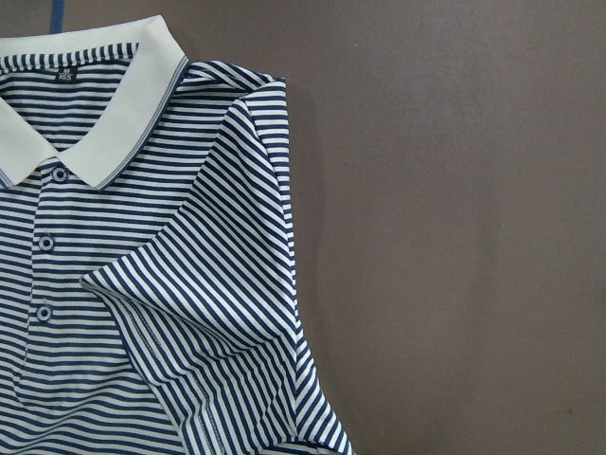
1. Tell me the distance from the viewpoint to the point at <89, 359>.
Approximately 301 mm.
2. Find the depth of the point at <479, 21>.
Approximately 289 mm.
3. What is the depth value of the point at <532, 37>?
Approximately 283 mm.
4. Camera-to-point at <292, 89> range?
Approximately 304 mm.
